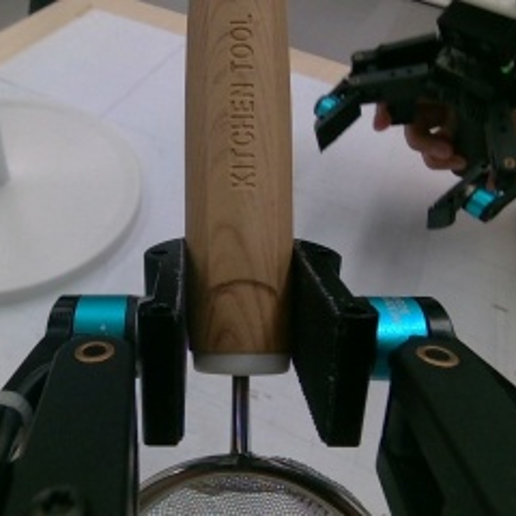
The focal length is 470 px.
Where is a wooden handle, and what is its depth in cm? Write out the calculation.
Pixel: (239, 95)
Edges: (185, 188), (291, 188)
Size in pixels = 291 - 185 = 106 px
Actual size ≈ 2.2 cm
Depth = focal length · actual size / size in pixels = 470 · 2.2 / 106 = 9.8 cm
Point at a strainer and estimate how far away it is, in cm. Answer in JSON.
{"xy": [239, 482], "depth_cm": 9.1}
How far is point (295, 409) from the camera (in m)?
0.263
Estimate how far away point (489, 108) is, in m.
0.272
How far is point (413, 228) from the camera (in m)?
0.378
